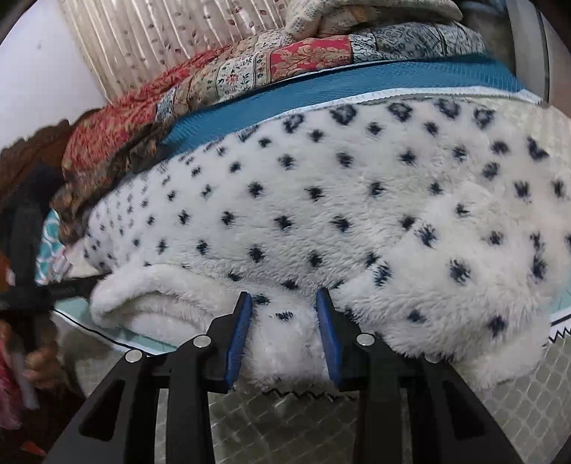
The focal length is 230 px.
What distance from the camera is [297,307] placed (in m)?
0.108

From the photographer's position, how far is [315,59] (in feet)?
1.564

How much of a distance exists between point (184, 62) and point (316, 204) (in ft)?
4.271

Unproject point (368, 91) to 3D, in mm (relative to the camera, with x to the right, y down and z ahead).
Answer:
(151, -256, 341)

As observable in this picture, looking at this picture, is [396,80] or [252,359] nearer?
[252,359]

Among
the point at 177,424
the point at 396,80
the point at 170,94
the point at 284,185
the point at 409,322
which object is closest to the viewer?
the point at 177,424

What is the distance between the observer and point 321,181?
122mm

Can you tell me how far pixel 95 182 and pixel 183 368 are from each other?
56.3 cm

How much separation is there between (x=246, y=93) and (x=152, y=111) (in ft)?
1.266

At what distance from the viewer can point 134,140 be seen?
40.0 cm

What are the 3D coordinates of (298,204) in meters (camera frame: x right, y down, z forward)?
(0.007, -0.015, 0.123)

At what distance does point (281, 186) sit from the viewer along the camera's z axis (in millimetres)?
129

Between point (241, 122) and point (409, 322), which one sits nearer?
point (409, 322)

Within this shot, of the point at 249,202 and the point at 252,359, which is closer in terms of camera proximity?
the point at 252,359

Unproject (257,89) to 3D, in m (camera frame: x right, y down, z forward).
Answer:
(-0.076, -0.396, 0.544)

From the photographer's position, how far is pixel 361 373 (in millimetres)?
59

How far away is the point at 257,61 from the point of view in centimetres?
51.5

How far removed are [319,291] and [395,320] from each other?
3.8 centimetres

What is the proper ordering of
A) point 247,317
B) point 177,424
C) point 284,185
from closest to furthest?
point 177,424
point 247,317
point 284,185

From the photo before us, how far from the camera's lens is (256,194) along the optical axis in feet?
0.434

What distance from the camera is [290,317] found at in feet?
0.334

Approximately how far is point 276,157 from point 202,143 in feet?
1.262

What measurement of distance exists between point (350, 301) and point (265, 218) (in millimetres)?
63
